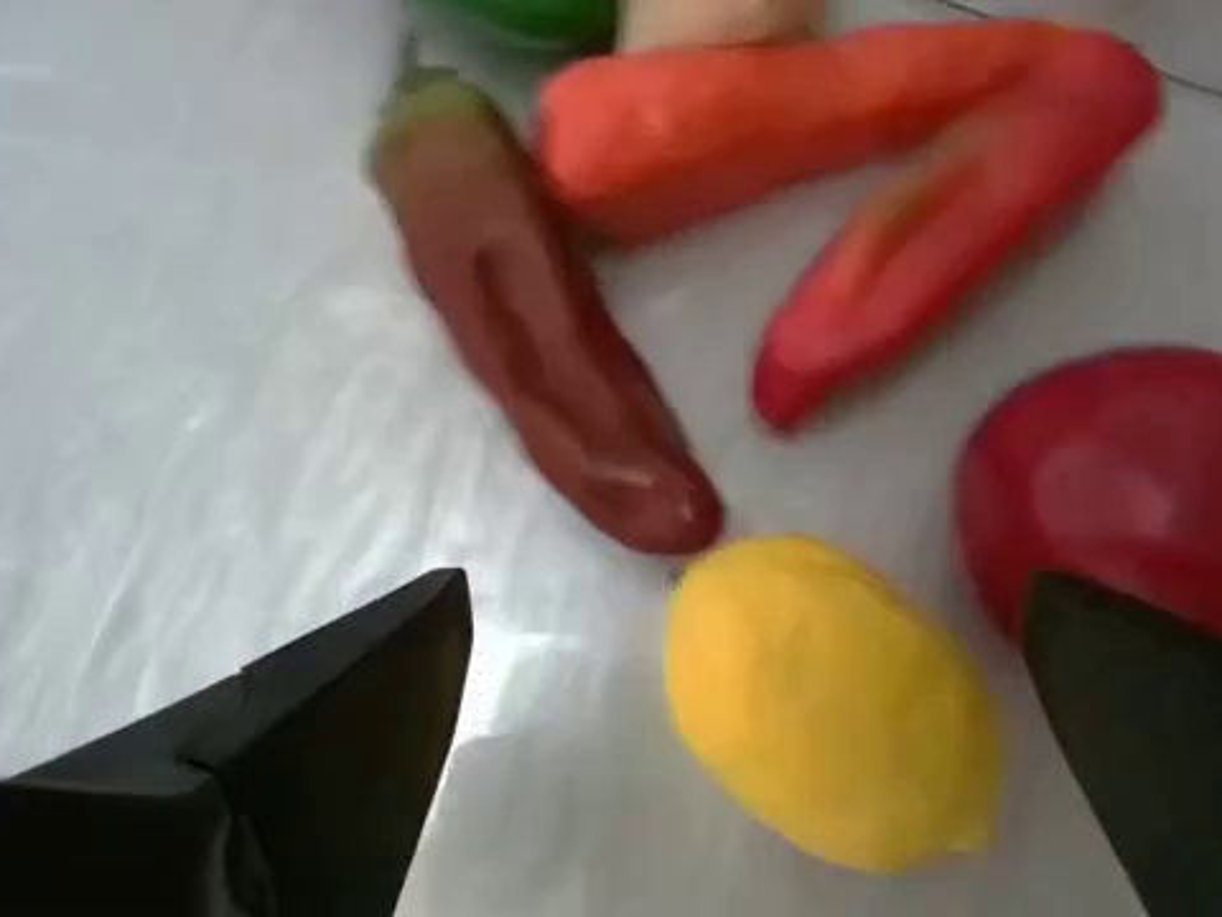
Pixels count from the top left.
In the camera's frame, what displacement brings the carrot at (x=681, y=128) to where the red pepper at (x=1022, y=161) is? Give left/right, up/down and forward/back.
right 3.0 in, down 0.4 in, back 0.2 in
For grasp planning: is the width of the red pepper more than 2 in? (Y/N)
N
